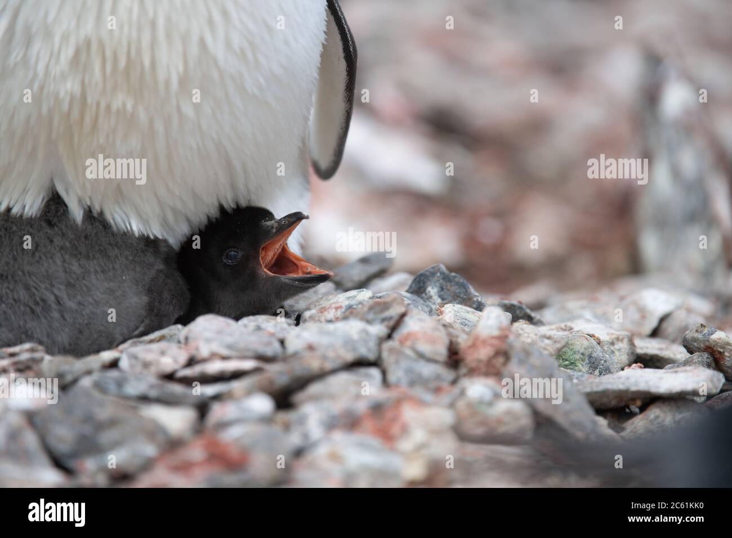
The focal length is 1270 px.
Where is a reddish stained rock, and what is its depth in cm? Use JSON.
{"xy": [194, 464], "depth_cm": 55.3}
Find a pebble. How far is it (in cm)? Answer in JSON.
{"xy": [650, 386], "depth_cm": 66.3}
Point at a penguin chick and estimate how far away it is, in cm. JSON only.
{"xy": [245, 265], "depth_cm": 79.9}
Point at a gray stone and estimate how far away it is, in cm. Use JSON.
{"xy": [314, 357], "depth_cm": 62.2}
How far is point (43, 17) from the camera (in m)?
0.704
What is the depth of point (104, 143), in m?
0.728
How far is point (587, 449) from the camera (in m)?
0.612
